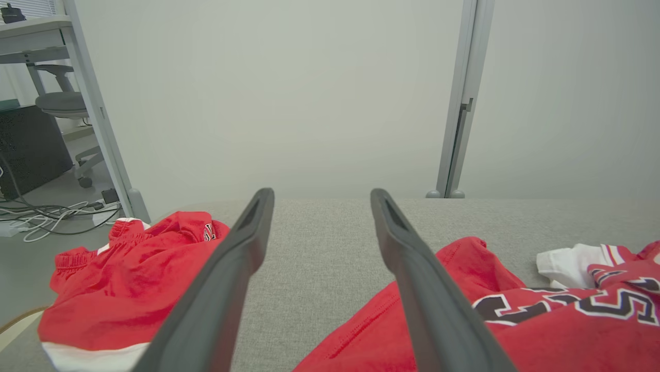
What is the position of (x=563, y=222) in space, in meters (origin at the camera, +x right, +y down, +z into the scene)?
(0.342, 0.062, 0.355)

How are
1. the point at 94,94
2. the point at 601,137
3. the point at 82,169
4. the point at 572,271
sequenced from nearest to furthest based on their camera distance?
1. the point at 572,271
2. the point at 601,137
3. the point at 94,94
4. the point at 82,169

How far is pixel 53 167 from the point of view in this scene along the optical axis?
1453 millimetres

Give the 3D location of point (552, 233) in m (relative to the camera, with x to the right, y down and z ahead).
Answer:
(0.302, 0.073, 0.331)

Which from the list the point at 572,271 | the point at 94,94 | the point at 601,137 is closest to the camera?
the point at 572,271

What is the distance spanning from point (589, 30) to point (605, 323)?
722 millimetres

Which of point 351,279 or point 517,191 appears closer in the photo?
point 351,279

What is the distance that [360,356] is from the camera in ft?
0.62

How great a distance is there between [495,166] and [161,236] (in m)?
0.79

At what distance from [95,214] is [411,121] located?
4.405ft

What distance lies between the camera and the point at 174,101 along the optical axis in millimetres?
679

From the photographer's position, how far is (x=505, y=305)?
19.0cm

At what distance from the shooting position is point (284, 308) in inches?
9.56

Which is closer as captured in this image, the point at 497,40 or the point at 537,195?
the point at 497,40

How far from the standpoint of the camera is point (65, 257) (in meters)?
0.31

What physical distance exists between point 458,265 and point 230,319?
0.884 feet

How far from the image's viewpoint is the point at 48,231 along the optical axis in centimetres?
98.7

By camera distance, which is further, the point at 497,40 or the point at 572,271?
the point at 497,40

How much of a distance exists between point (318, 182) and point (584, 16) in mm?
753

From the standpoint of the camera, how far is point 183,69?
0.64 m

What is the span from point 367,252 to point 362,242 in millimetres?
22

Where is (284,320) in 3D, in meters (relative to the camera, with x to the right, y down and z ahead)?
(-0.042, 0.130, 0.232)

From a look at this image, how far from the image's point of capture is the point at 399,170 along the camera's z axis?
719 millimetres
